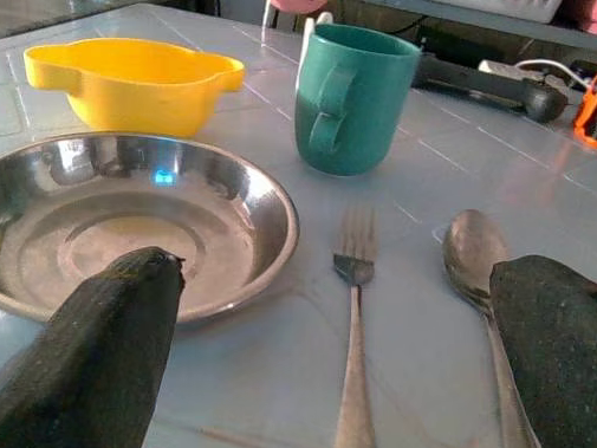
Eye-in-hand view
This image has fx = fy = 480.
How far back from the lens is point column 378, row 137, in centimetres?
approximately 33.1 centimetres
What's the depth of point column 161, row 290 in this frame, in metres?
approximately 0.087 metres
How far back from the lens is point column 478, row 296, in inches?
approximately 10.2 inches
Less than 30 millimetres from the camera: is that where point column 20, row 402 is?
no
